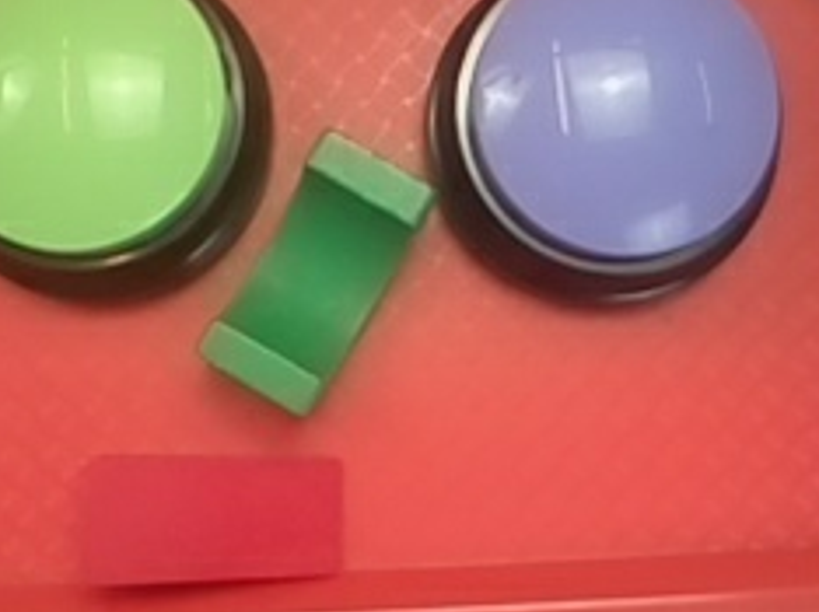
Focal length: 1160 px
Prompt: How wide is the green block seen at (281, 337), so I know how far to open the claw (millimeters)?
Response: 29 mm.

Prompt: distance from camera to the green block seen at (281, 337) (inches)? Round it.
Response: 11 in.

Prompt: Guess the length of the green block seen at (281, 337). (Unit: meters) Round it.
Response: 0.06 m.

